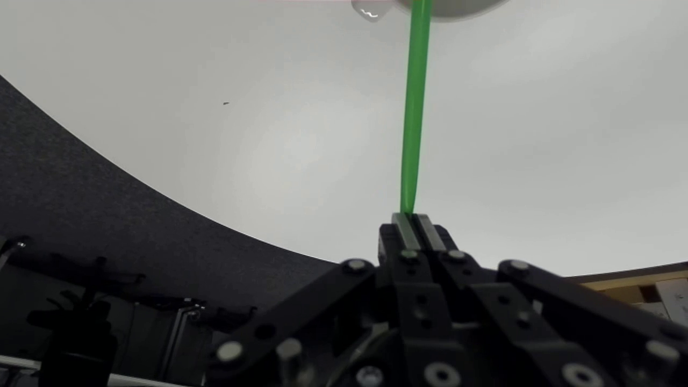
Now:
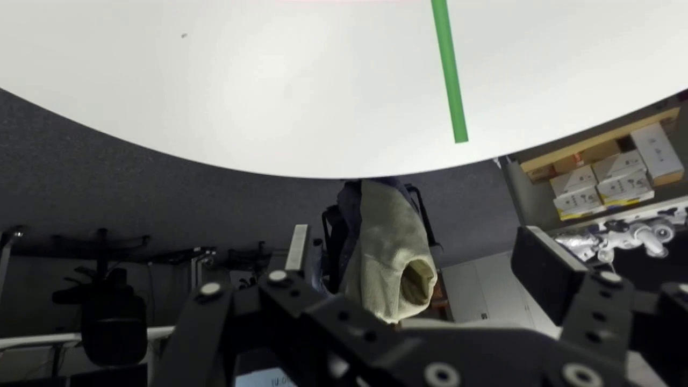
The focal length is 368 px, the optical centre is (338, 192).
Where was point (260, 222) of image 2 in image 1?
[257, 287]
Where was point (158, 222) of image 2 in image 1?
[157, 263]
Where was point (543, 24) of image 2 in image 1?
[574, 164]
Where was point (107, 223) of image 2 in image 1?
[108, 253]
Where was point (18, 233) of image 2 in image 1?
[21, 243]
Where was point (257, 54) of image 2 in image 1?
[289, 134]
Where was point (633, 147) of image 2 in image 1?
[657, 297]
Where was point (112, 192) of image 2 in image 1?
[123, 223]
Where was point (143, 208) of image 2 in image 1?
[148, 246]
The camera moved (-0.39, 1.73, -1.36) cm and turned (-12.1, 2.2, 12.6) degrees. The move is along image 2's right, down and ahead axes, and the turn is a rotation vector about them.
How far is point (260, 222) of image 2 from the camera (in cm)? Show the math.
Same point in image 1: (257, 287)
Lens distortion: small
Corrected for the turn = (257, 287) rotated by (12.1, -2.2, -12.6) degrees = (259, 225)
Disparity in y = 225 - 222 = 3 px, too small to triangulate
Estimated depth: about 320.8 cm
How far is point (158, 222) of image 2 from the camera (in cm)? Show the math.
Same point in image 1: (157, 263)
Lens distortion: small
Corrected for the turn = (157, 263) rotated by (12.1, -2.2, -12.6) degrees = (156, 224)
Disparity in x = 156 - 158 = -2 px, too small to triangulate
Estimated depth: about 286.6 cm
